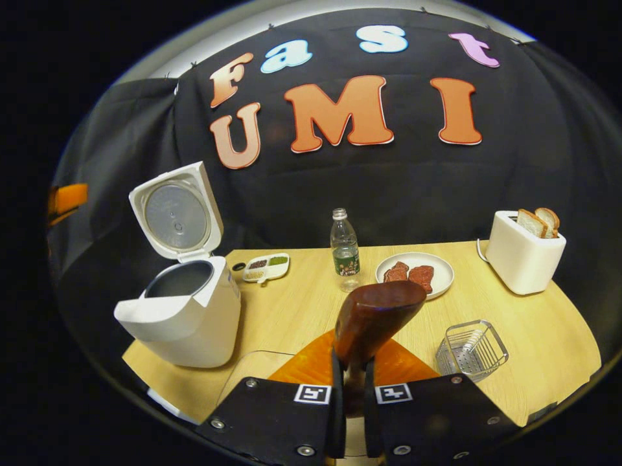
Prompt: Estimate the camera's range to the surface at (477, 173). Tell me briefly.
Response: The camera depth at the surface at (477, 173) is 551 millimetres.

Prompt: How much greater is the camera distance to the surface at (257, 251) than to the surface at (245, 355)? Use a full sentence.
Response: The distance from the camera to the surface at (257, 251) minus the distance to the surface at (245, 355) comes out to 542 millimetres.

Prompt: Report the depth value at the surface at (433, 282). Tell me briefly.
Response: The surface at (433, 282) is at a depth of 432 millimetres.

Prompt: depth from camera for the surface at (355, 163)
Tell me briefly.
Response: The surface at (355, 163) is at a depth of 692 millimetres.

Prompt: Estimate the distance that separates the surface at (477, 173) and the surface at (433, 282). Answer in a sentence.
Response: The actual distance between the surface at (477, 173) and the surface at (433, 282) is close to 508 millimetres.

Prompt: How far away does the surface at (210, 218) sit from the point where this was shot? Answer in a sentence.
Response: The camera sees the surface at (210, 218) at a depth of 461 millimetres.

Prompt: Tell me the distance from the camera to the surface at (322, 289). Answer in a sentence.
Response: The camera sees the surface at (322, 289) at a depth of 538 millimetres.

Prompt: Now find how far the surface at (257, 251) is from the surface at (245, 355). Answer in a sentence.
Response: A string stretched from the surface at (245, 355) to the surface at (257, 251) would measure 581 millimetres.

